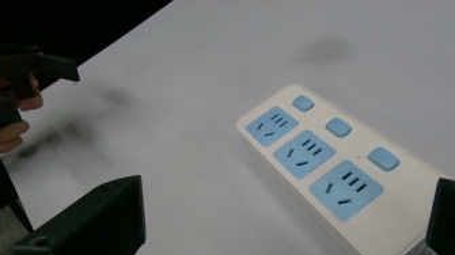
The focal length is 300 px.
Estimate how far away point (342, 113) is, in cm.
22.5
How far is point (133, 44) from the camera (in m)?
0.519
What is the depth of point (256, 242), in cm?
21.4
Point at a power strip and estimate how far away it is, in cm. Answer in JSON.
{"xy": [364, 183], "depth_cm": 18.3}
